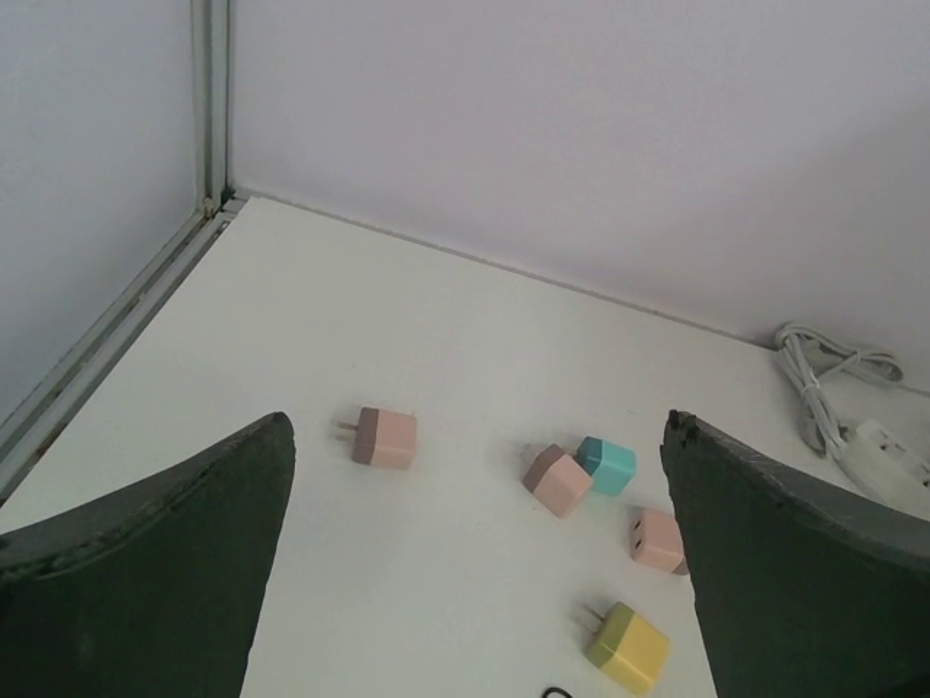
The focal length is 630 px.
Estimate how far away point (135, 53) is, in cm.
51.0
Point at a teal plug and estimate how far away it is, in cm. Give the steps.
Location: (602, 457)
Edges: (578, 458), (633, 477)
Size in the image = √((633 − 578)² + (477 − 458)²) = 58 px
Actual size ≈ 4.7 cm
Distance = focal length × actual size ÷ size in the image = 630 × 4.7 ÷ 58 = 51.1 cm
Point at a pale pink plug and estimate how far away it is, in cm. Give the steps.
Location: (555, 480)
Edges: (536, 459), (579, 503)
Size in the image = √((579 − 536)² + (503 − 459)²) = 62 px
Actual size ≈ 4.7 cm
Distance = focal length × actual size ÷ size in the image = 630 × 4.7 ÷ 62 = 47.8 cm
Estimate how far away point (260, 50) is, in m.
0.624
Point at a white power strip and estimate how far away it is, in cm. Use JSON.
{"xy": [894, 476], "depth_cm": 62.6}
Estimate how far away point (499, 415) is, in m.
0.568
